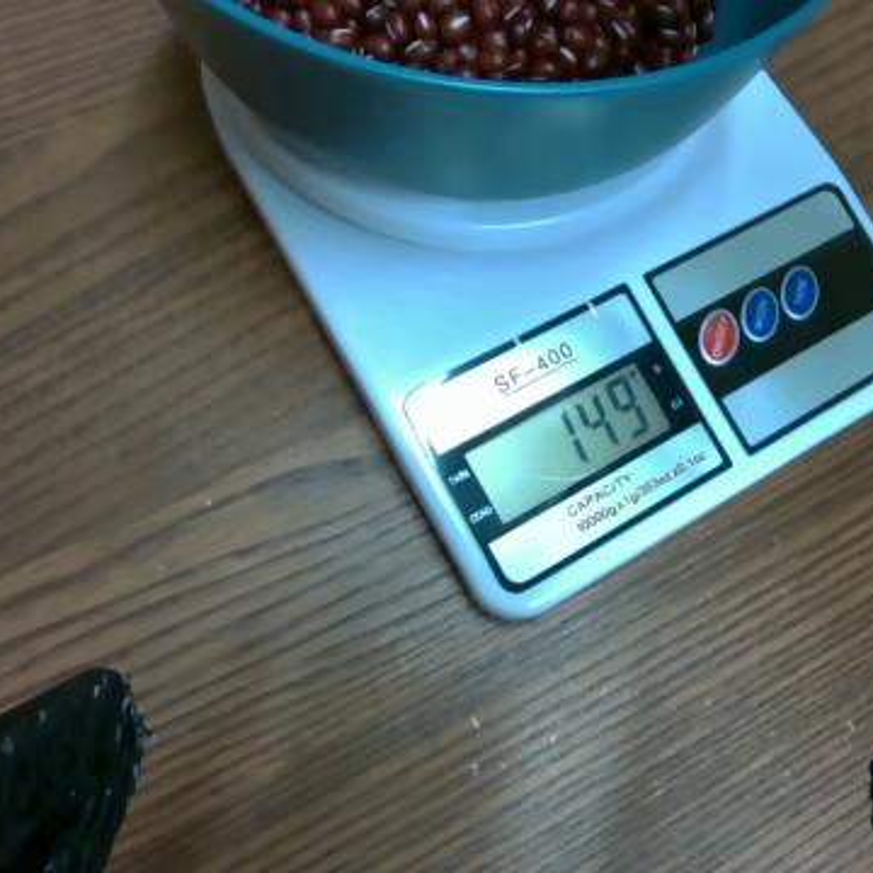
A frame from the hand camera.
1. What is the remaining forward travel for the fingers to reach the blue bowl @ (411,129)?
Options: 81 mm | 171 mm
81 mm
2. To aim straight at the blue bowl, how far up or down in the gripper's frame should the gripper travel?
Options: 60 mm down | 60 mm up
60 mm up
3. Distance between end-effector fingertips and the white scale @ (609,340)?
Options: 240 mm | 68 mm | 128 mm | 36 mm
128 mm
4. Sideways distance, fingertips to the blue bowl?
20 mm left
